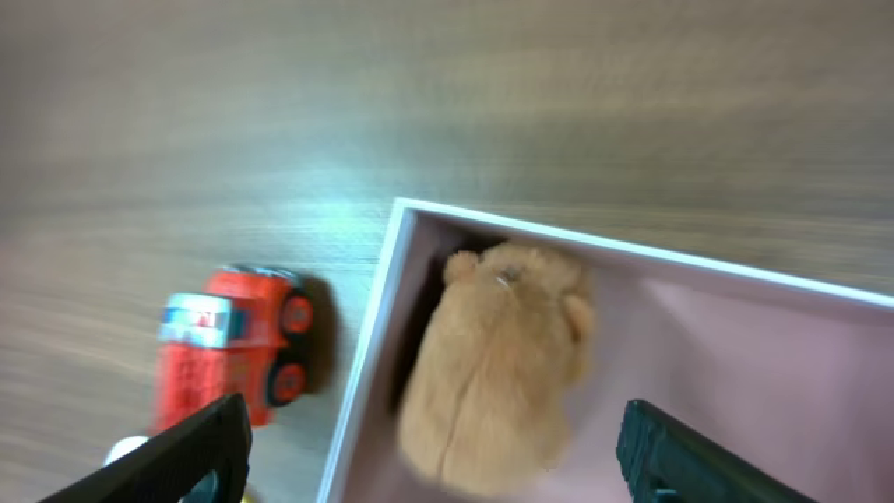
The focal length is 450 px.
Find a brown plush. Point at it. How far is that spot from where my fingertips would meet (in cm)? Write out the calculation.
Where the fingertips would meet: pixel (442, 416), depth ≈ 9.5 cm
Brown plush: pixel (482, 428), depth ≈ 15.2 cm
Forward = object depth − fingertip depth = 15.2 − 9.5 = 5.7 cm
Right of the fingertips ≈ 1.4 cm
Down from the fingertips ≈ 2.5 cm
Total distance = √(forward² + right² + down²) = √(5.7² + 1.4² + 2.5²) = 6.4 cm
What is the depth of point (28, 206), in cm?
39.4
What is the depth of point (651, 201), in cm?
22.4
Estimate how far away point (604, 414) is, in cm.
22.0
